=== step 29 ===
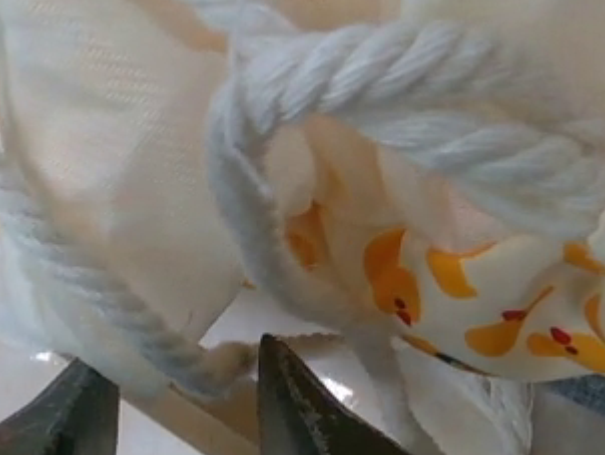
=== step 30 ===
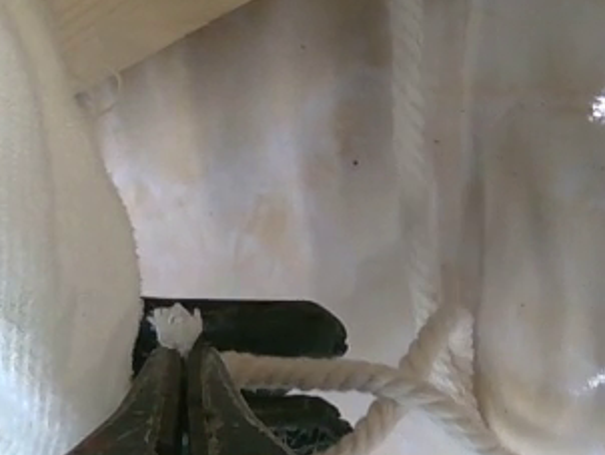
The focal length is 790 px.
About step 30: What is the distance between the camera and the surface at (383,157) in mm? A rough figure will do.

About 200 mm

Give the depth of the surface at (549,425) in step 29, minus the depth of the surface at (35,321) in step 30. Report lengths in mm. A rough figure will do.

172 mm

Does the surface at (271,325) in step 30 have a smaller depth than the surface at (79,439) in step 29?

No

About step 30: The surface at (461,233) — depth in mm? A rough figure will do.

About 188 mm

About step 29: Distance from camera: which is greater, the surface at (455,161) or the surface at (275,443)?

The surface at (275,443)

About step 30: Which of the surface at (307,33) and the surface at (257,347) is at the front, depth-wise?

The surface at (257,347)

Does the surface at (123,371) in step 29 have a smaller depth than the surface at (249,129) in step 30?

Yes

